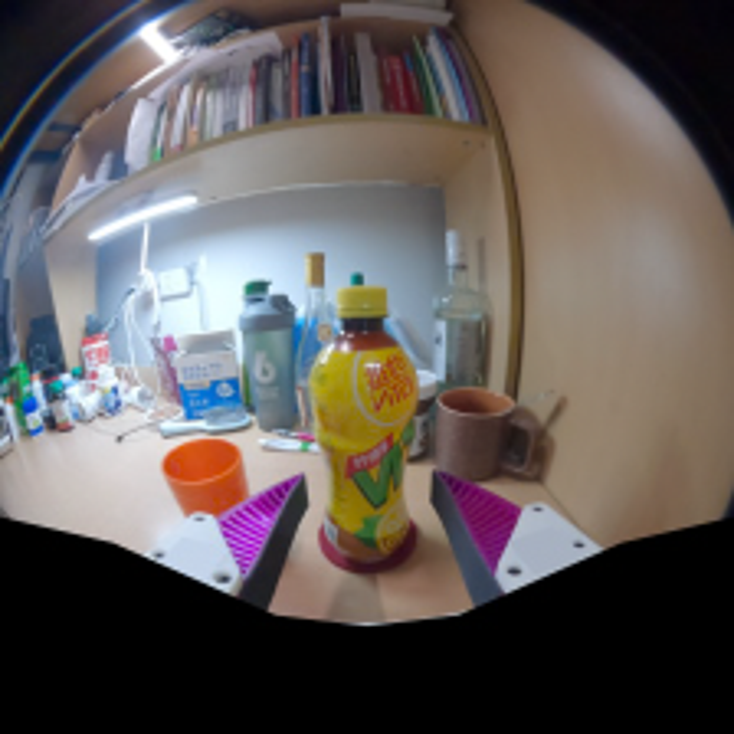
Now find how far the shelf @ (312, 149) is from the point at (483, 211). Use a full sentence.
From the point at (483, 211) to the shelf @ (312, 149) it is 0.279 m.
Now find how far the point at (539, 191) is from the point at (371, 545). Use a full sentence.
From the point at (371, 545) to the point at (539, 191) it is 0.398 m.
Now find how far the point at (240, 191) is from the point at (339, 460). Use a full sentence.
From the point at (339, 460) to the point at (240, 191) it is 0.589 m.
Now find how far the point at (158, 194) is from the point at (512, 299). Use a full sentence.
From the point at (512, 299) to the point at (158, 194) it is 0.632 m.
